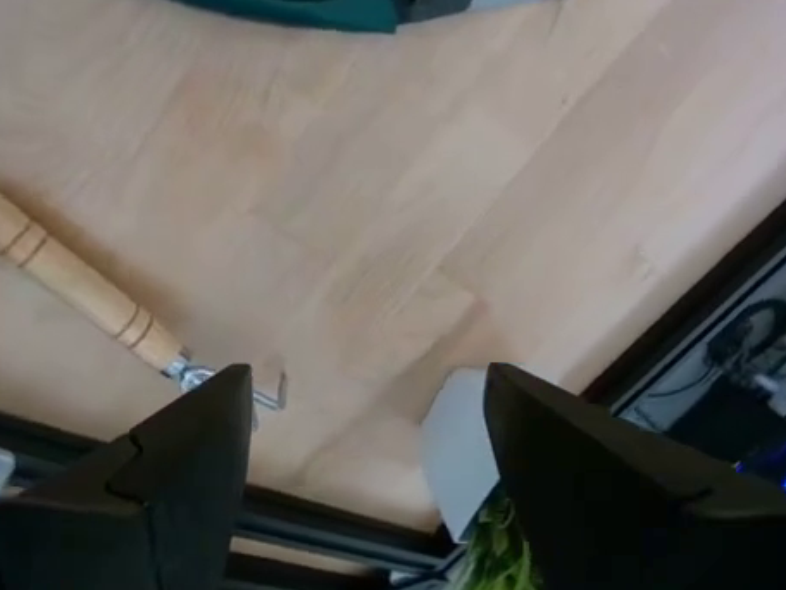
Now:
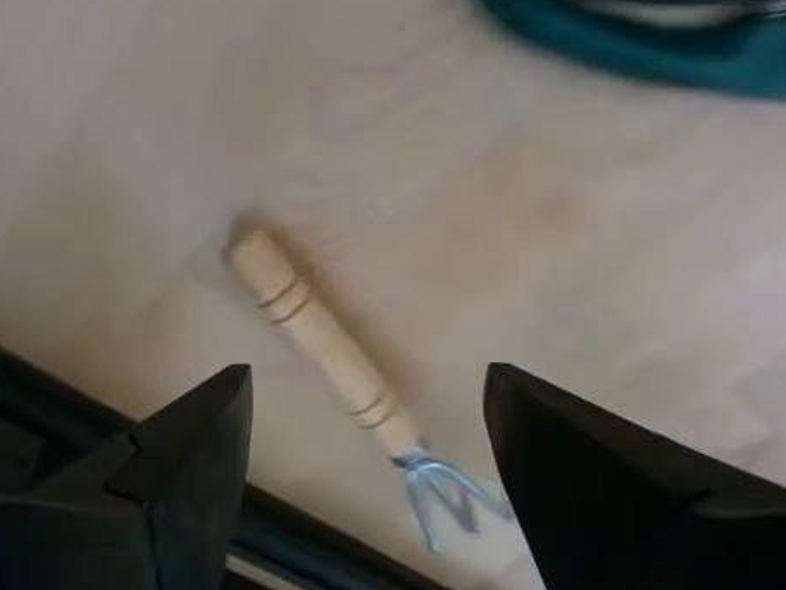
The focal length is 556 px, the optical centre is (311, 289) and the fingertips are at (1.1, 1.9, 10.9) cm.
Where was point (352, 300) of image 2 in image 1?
[87, 237]
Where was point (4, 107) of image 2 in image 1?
out of view
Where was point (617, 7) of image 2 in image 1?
out of view
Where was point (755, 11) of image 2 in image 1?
out of view
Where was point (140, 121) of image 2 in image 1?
out of view
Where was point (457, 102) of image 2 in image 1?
[136, 55]
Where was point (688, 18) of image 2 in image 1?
out of view
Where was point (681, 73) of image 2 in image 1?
[306, 17]
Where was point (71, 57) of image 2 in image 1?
out of view
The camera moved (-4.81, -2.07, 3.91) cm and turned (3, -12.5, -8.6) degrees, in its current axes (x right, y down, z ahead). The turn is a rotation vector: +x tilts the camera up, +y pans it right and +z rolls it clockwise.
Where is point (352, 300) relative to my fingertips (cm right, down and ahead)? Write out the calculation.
In image 1: (87, 237)
Lens distortion: small
Without the rotation = (87, 237) rotated by (-3, 12.5, 8.6) degrees = (226, 246)
Disparity in x = 226 - 352 = -126 px
Pixels from centre = 226 - 311 = -85 px
Depth = (focal length * move right - pixels from centre * move ahead) / disparity = (556 * (-4.81) - (-85) * 3.91) / (-126) = (-2674.36 - (-332.35)) / (-126) = -2342.01 / (-126) = 18.6 cm
Right of the camera = (x - centre x) * depth / focal length = (352 - 311) * 18.6 / 556 = 1.4 cm
Down from the camera = (y - centre y) * depth / focal length = (300 - 289) * 18.6 / 556 = 0.4 cm
Offset = (right, down, depth) - fingertips = (1.4, 0.4, 18.6) - (1.1, 1.9, 10.9) = (0.3, -1.5, 7.7) cm
If I closed now, would that point be between the fingertips? no
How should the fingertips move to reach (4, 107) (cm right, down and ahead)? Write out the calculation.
In image 1: out of view, so can't triangulate
Depth by eye ≈ 15.9 cm
Right of the camera ≈ -8.9 cm
Down from the camera ≈ -5.3 cm
Offset = (right, down, depth) - fingertips = (-8.9, -5.3, 15.9) - (1.1, 1.9, 10.9) = (-10.0, -7.2, 5.0) cm
If I closed now, would that point be between the fingertips? no
